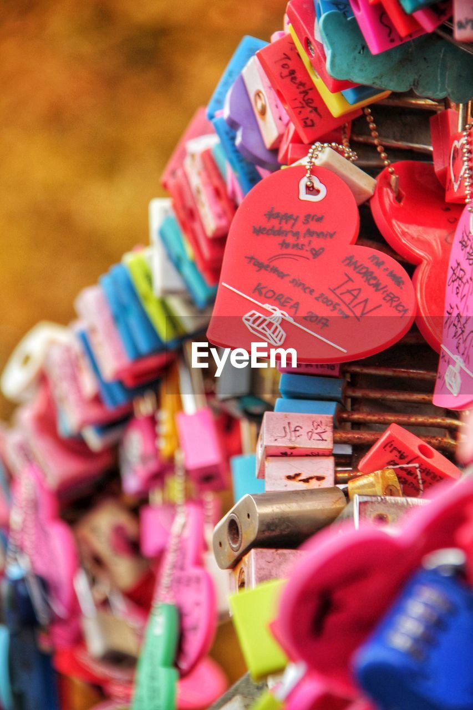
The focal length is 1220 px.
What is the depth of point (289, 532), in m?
0.51
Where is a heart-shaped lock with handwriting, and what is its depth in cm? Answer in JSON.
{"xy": [308, 275], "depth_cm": 53.1}
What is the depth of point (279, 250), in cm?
53.6
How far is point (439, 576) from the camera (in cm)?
39.1
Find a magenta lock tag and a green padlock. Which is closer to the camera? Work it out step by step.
Magenta lock tag: at (457, 324), depth ≈ 51.5 cm
Green padlock: at (258, 628), depth ≈ 45.6 cm
Comparison: 45.6 < 51.5
Closer to the camera: green padlock
